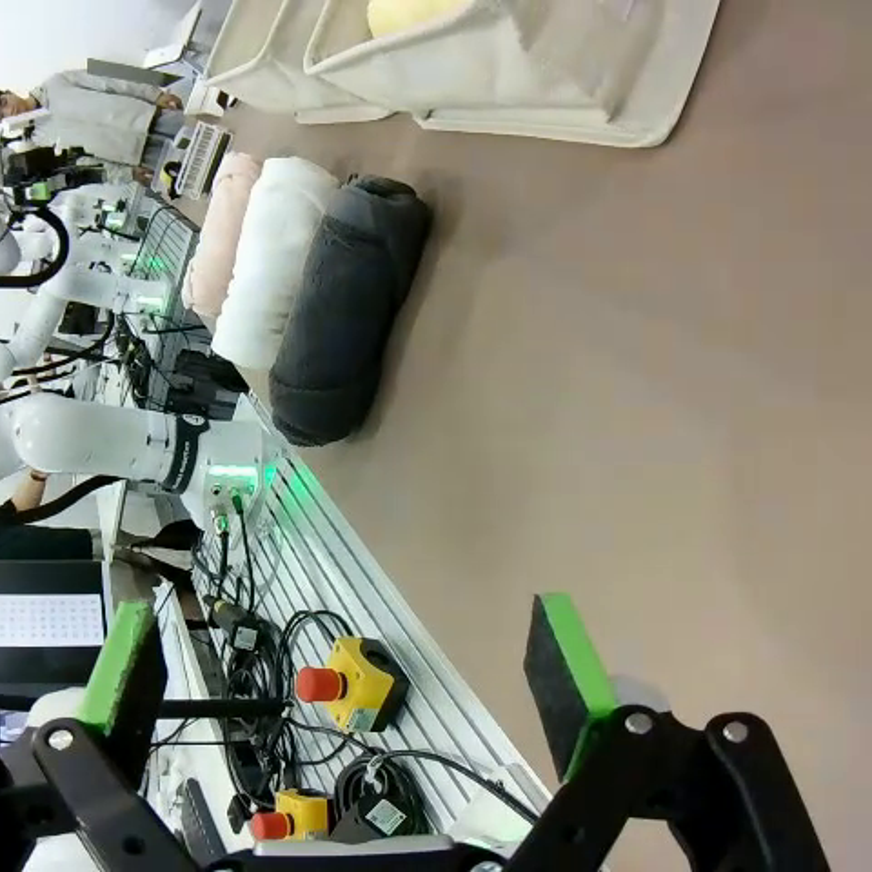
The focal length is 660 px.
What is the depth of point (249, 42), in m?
0.695
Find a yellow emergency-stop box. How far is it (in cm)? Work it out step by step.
Position in the image: (353, 671)
Endpoints: (325, 660), (397, 715)
Size in the image = sqrt((397 - 325)^2 + (715 - 660)^2) = 91 px
True size ≈ 9.8 cm
Depth = focal length * true size / size in the image = 660 * 9.8 / 91 = 71.1 cm
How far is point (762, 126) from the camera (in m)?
0.244
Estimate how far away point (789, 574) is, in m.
0.219
